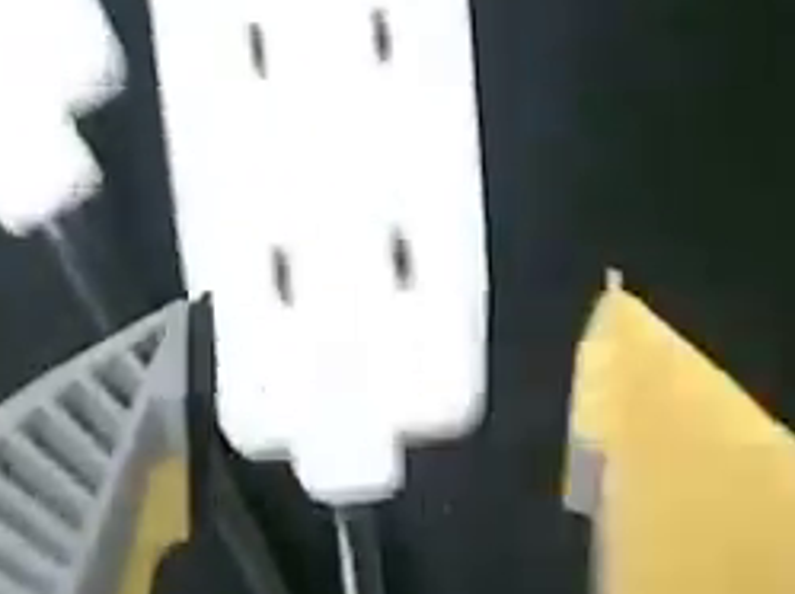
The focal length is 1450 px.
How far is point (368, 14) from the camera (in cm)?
15.1
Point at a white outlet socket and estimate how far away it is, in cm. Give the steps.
Position in the image: (311, 33)
Edges: (176, 222), (481, 189)
Apparent size = sqrt((481 - 176)^2 + (222 - 189)^2) = 307 px
True size: about 3.3 cm
Depth = focal length * true size / apparent size = 1450 * 3.3 / 307 = 15.6 cm
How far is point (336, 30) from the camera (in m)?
0.151
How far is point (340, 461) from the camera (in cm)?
15.6
